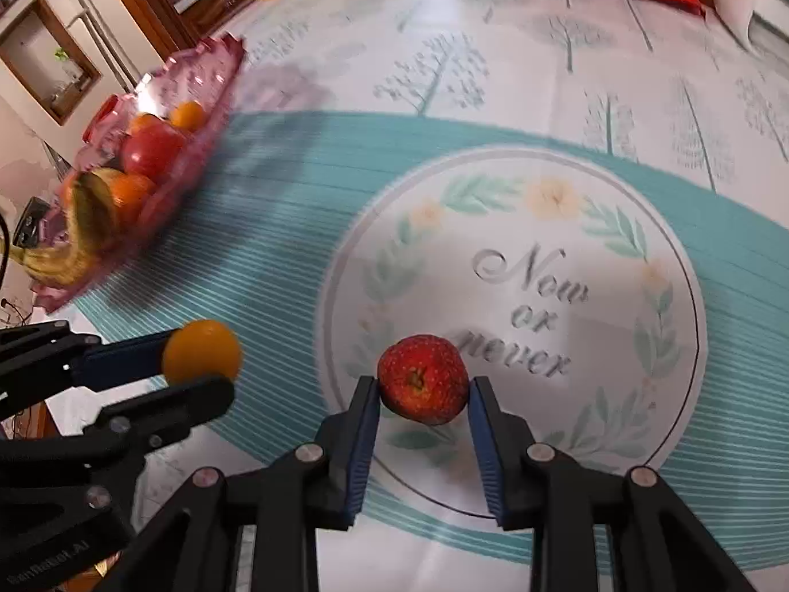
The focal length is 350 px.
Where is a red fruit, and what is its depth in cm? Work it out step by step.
Pixel: (423, 377)
Edge pixels: (378, 379), (468, 379)
Apparent size = 468 - 378 = 90 px
Actual size ≈ 3.0 cm
Distance from the camera = focal length * actual size / apparent size = 350 * 3.0 / 90 = 11.7 cm
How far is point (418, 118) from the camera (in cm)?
21.5
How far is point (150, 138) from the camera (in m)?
0.177
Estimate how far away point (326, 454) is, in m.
0.078
